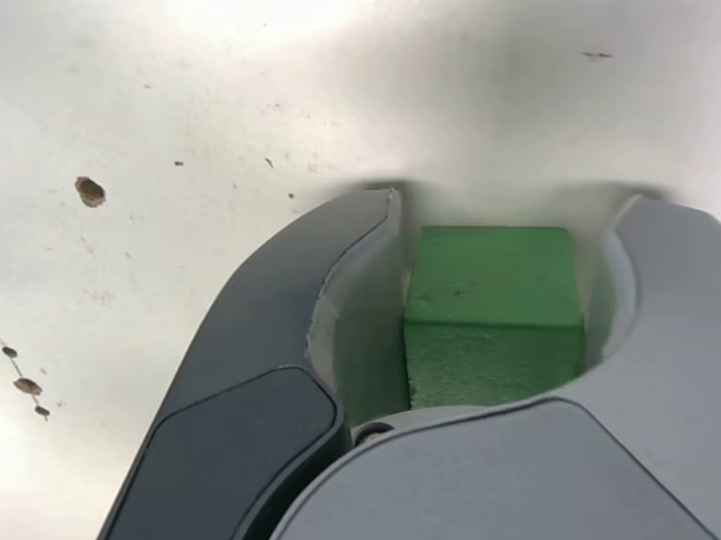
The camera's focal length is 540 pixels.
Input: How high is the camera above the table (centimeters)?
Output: 13.0
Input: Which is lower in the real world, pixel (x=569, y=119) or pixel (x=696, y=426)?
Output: pixel (x=569, y=119)
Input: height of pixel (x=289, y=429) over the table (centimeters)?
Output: 8.9
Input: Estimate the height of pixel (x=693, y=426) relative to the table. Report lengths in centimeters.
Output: 8.8
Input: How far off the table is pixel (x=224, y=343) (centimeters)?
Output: 7.5
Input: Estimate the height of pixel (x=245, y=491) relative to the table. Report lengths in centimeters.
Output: 9.8
